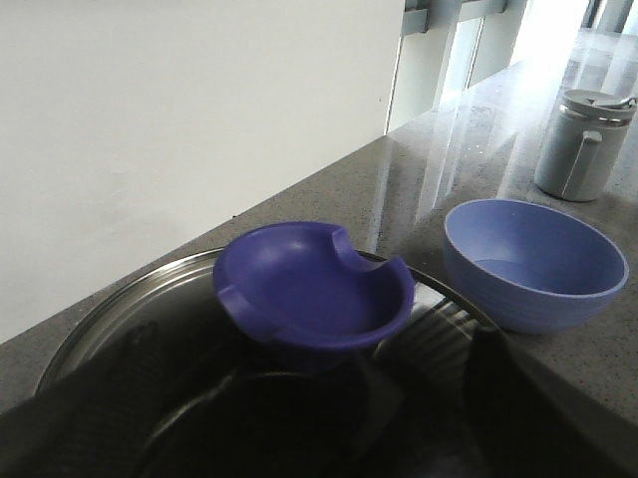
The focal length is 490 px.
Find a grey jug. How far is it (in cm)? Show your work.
Location: (588, 131)
Endpoints: (562, 197), (602, 93)
Size in pixels = sqrt((602 - 562)^2 + (197 - 93)^2) = 111 px
Real size: about 14.3 cm
Distance from the camera = focal length * real size / size in pixels = 490 * 14.3 / 111 = 63.1 cm
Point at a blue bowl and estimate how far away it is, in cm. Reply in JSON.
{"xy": [534, 266], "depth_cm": 48.3}
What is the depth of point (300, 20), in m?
0.497
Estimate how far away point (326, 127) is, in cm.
62.2
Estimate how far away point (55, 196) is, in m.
0.345
